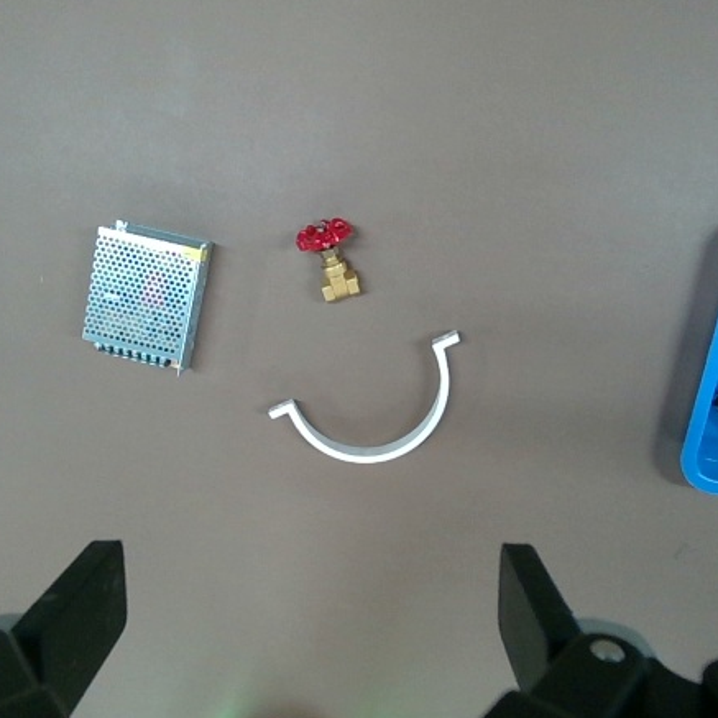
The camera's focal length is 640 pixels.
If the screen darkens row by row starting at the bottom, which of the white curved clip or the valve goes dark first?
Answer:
the white curved clip
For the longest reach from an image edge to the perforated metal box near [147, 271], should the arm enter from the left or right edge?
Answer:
right
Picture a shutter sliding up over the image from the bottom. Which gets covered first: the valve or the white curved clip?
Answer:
the white curved clip
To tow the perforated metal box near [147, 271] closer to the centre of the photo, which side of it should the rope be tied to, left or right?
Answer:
right
